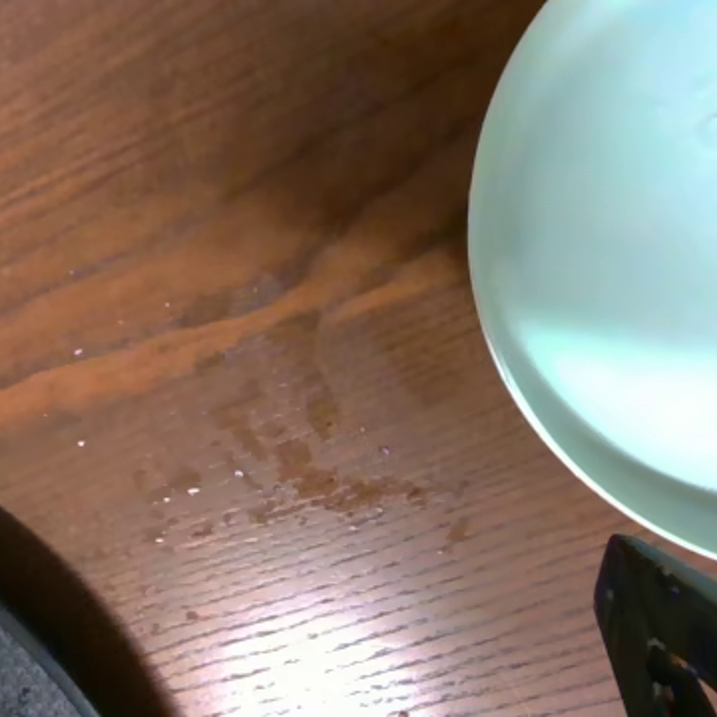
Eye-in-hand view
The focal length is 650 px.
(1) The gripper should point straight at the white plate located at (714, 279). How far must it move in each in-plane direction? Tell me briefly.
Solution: Shift 5.2 inches to the right and 0.5 inches up.
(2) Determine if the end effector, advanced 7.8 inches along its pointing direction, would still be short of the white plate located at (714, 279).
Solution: No.
